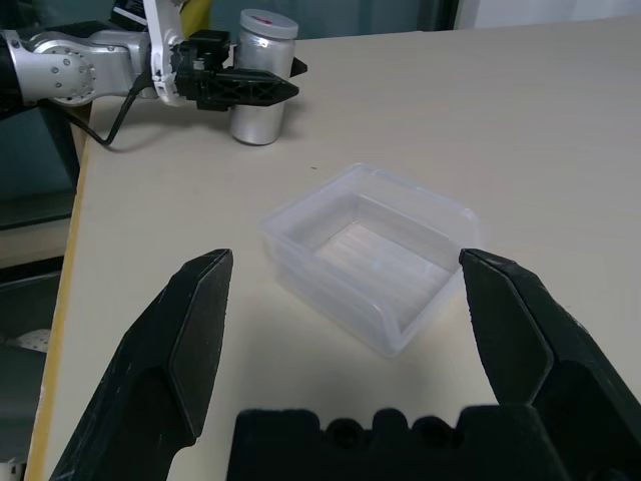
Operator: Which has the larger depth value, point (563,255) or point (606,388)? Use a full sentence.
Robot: Of point (563,255) and point (606,388), the one farther from the camera is point (563,255).
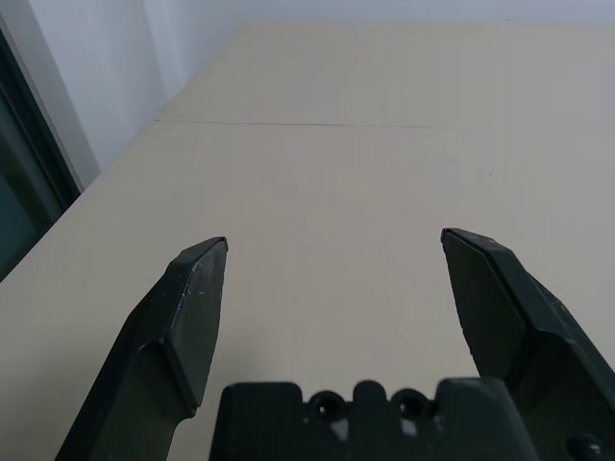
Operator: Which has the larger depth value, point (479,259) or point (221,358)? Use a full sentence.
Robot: Of point (479,259) and point (221,358), the one farther from the camera is point (221,358).
